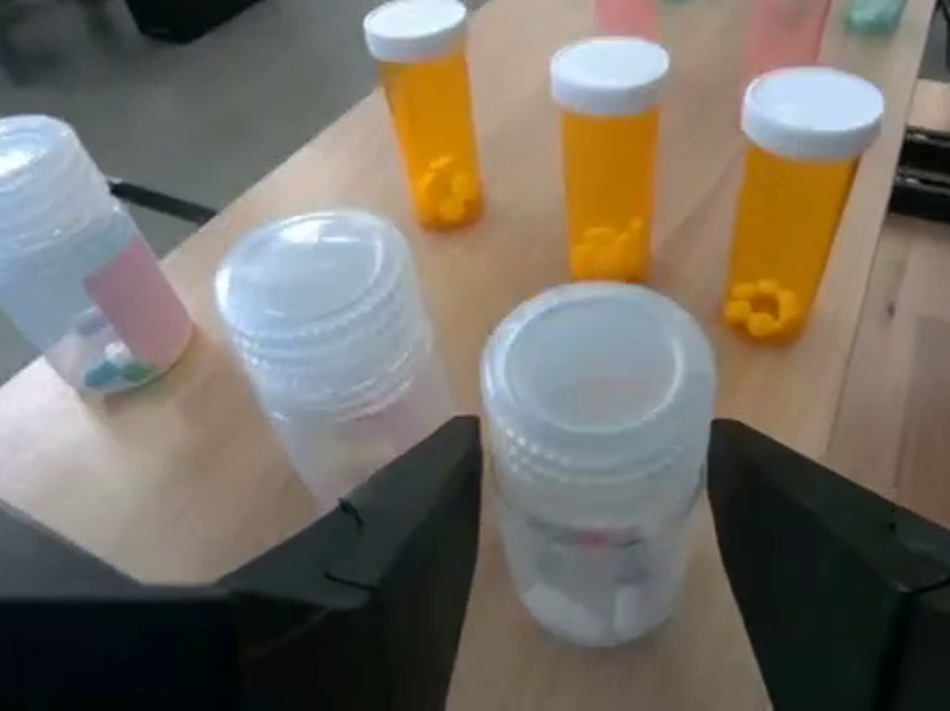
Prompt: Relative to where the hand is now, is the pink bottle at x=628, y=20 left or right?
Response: Right

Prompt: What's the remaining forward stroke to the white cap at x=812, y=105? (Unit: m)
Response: Roughly 0.048 m

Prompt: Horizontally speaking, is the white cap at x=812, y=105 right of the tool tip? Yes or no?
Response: Yes

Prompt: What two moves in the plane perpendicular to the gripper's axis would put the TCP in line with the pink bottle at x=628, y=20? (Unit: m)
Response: Right: 0.021 m / up: 0.078 m

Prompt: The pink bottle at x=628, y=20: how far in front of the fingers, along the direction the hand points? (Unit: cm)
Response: Roughly 18.9 cm

